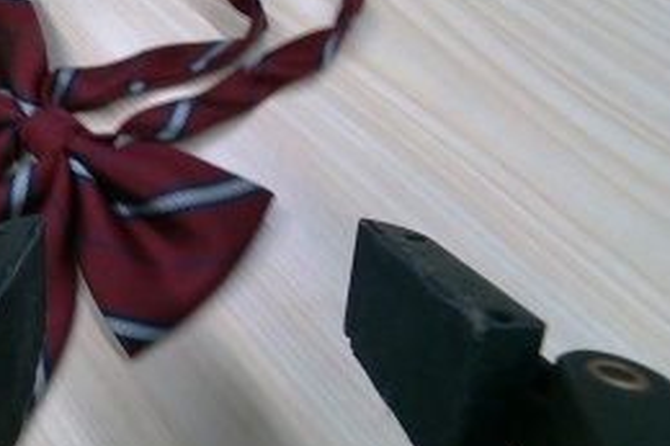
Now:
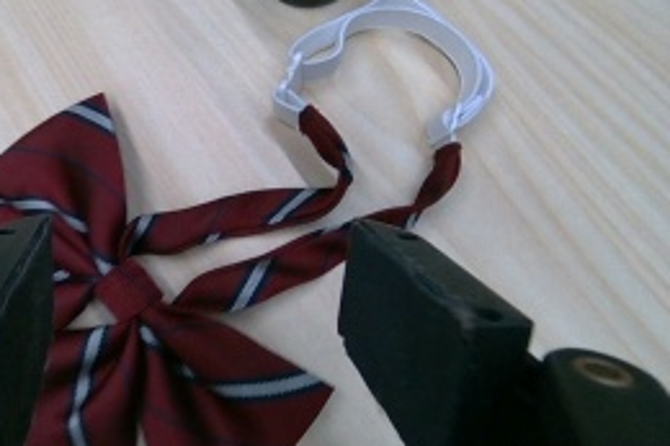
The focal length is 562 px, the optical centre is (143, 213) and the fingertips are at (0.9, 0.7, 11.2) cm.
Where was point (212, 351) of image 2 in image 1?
[146, 170]
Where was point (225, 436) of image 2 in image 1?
[168, 261]
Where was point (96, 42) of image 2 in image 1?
out of view
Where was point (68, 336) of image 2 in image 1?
out of view
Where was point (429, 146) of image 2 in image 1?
out of view
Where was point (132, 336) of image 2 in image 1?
[62, 168]
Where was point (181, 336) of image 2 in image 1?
[113, 160]
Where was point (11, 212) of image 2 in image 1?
out of view
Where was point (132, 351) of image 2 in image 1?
[64, 184]
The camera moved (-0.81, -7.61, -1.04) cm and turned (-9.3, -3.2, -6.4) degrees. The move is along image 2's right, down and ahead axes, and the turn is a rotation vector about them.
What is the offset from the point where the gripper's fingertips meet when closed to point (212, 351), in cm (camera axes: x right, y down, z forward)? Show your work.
In image 1: (146, 170)
Lens distortion: small
Without the rotation = (146, 170) rotated by (9.3, 3.2, 6.4) degrees = (188, 79)
Shift in y = 79 - 351 = -272 px
Pixels from centre = 79 - 213 = -134 px
Depth = (focal length × move down - pixels from centre × move ahead) / shift = (562 × (-7.61) - (-134) × (-1.04)) / (-272) = (-4276.82 - 139.36) / (-272) = -4416.18 / (-272) = 16.2 cm
Right of the camera = (x - centre x) × depth / focal length = (212 - 143) × 16.2 / 562 = 2.0 cm
Down from the camera = (y - centre y) × depth / focal length = (351 - 213) × 16.2 / 562 = 4.0 cm
From the fingertips = (right, down, depth) - fingertips = (2.0, 4.0, 16.2) - (0.9, 0.7, 11.2) = (1.1, 3.3, 5.0) cm
Between the fingers? no
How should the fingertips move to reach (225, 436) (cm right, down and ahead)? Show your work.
In image 1: (168, 261)
Lens distortion: small
Without the rotation = (168, 261) rotated by (9.3, 3.2, 6.4) degrees = (199, 174)
Shift in y = 174 - 436 = -262 px
Pixels from centre = 174 - 213 = -39 px
Depth = (focal length × move down - pixels from centre × move ahead) / shift = (562 × (-7.61) - (-39) × (-1.04)) / (-262) = (-4276.82 - 40.56) / (-262) = -4317.38 / (-262) = 16.5 cm
Right of the camera = (x - centre x) × depth / focal length = (225 - 143) × 16.5 / 562 = 2.4 cm
Down from the camera = (y - centre y) × depth / focal length = (436 - 213) × 16.5 / 562 = 6.5 cm
From the fingertips = (right, down, depth) - fingertips = (2.4, 6.5, 16.5) - (0.9, 0.7, 11.2) = (1.5, 5.8, 5.3) cm
Between the fingers? no
